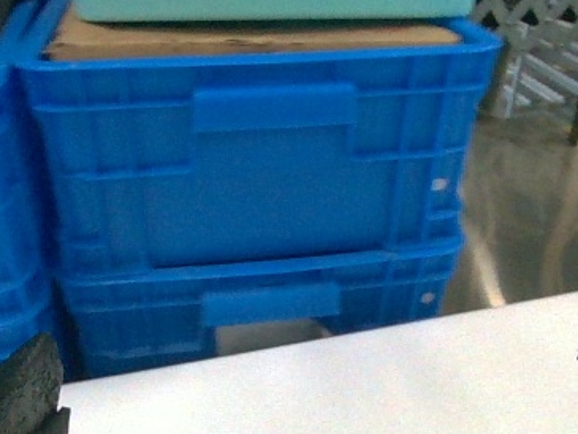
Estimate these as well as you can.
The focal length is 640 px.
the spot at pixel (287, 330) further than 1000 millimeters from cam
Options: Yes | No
No
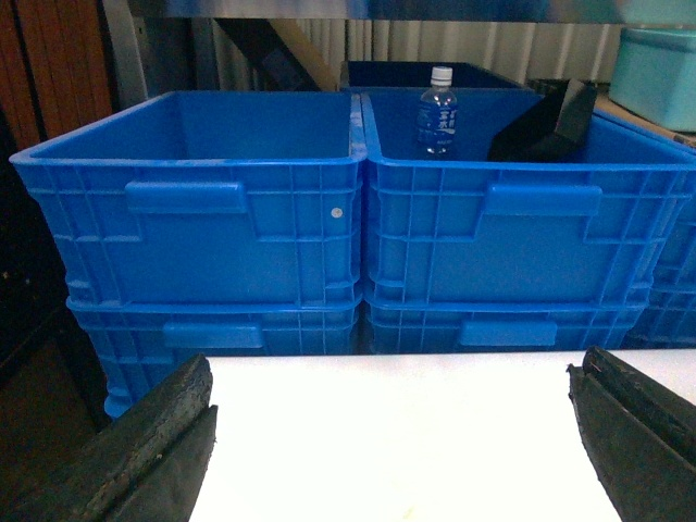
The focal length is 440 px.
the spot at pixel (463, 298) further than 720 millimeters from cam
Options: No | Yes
No
